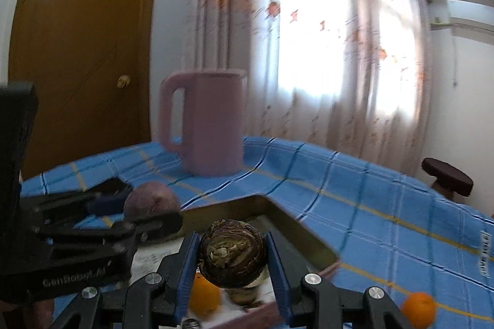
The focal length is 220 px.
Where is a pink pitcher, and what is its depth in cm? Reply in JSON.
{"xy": [211, 149], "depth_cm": 42.7}
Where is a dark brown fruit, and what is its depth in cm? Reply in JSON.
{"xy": [232, 247], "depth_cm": 10.4}
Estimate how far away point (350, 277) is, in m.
0.21
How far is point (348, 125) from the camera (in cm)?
123.0
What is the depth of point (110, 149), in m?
0.99
